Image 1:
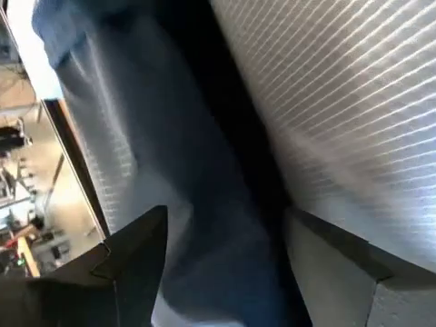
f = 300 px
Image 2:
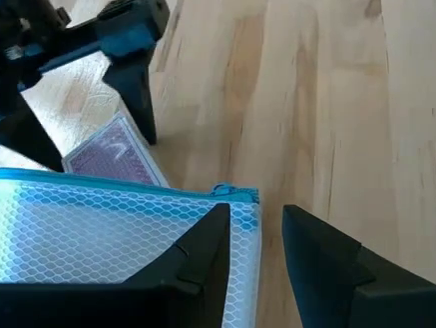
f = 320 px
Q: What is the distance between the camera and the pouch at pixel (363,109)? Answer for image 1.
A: 9.9 centimeters
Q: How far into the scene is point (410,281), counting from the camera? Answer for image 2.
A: 5.9 centimeters
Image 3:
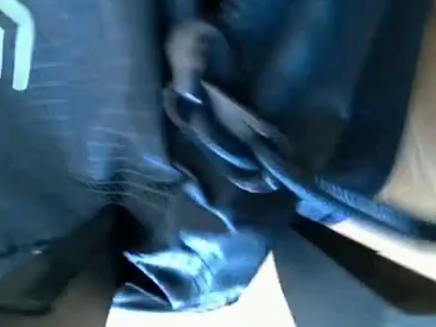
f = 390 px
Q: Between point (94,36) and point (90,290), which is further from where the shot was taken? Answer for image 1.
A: point (94,36)
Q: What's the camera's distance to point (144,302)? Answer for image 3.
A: 9.9 centimeters
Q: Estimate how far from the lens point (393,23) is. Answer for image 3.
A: 8.9 centimeters
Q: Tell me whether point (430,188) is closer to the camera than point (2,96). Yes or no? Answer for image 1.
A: yes
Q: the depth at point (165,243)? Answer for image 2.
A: 18.5 centimeters
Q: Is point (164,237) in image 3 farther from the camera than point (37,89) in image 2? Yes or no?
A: no
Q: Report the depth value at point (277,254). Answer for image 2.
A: 18.3 centimeters
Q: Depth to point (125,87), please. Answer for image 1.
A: 10.8 centimeters
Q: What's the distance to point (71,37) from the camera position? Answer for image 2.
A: 19.7 centimeters
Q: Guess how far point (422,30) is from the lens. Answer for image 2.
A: 20.7 centimeters
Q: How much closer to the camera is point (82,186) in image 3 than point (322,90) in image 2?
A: 12.2 centimeters
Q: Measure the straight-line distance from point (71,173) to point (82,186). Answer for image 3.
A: 0.4 centimeters
